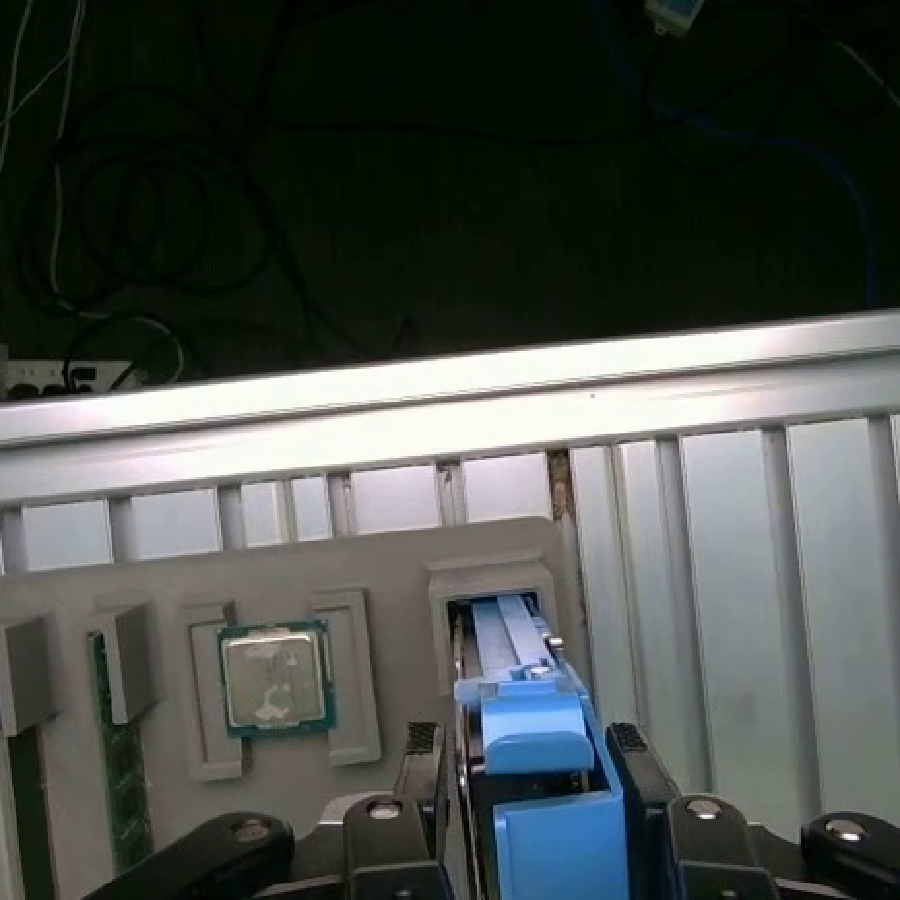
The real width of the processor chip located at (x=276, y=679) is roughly 3.6 cm.
